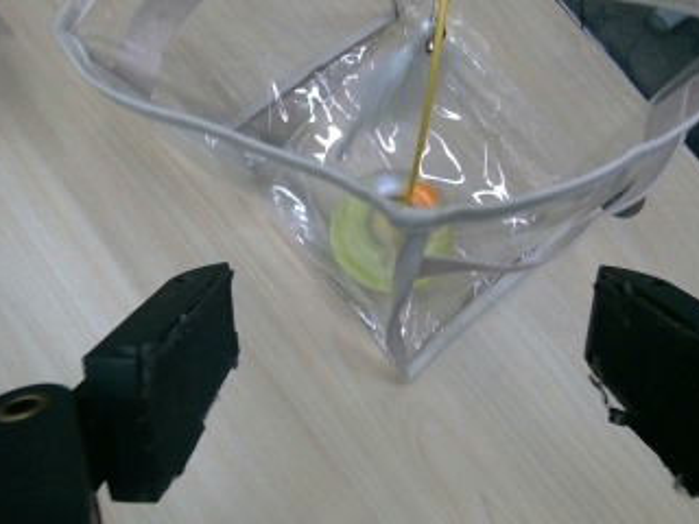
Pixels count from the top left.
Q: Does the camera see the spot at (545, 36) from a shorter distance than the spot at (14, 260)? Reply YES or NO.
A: NO
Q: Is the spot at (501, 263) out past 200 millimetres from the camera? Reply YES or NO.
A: YES
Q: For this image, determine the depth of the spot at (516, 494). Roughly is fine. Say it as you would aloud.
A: three hundred forty-six millimetres
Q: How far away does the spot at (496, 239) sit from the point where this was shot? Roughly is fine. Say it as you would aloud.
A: three hundred eighty millimetres
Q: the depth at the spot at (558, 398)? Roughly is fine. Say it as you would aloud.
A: three hundred sixty-three millimetres
